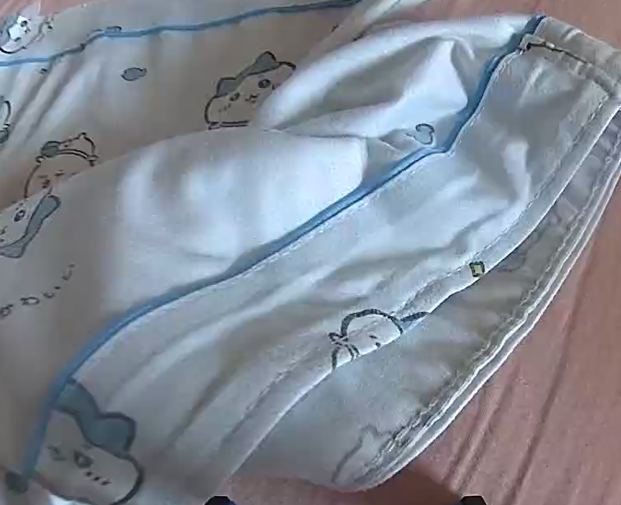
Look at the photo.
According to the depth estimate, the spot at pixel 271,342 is 4.0 inches from the camera.
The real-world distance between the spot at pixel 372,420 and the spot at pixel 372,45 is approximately 3.9 inches.
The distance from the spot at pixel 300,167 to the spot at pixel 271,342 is 1.5 inches.
